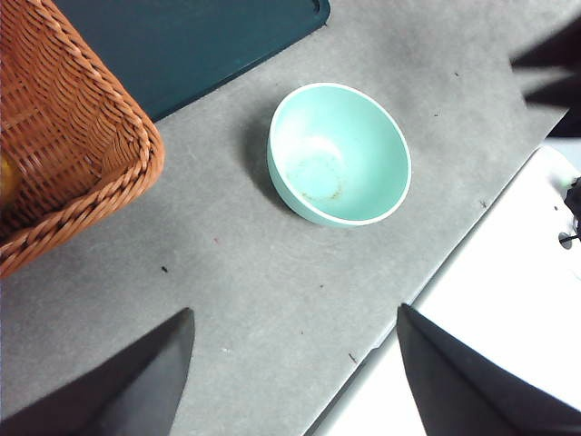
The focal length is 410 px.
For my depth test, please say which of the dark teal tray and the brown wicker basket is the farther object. the dark teal tray
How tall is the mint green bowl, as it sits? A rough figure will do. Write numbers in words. five centimetres
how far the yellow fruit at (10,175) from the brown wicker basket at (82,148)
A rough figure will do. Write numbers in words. six centimetres
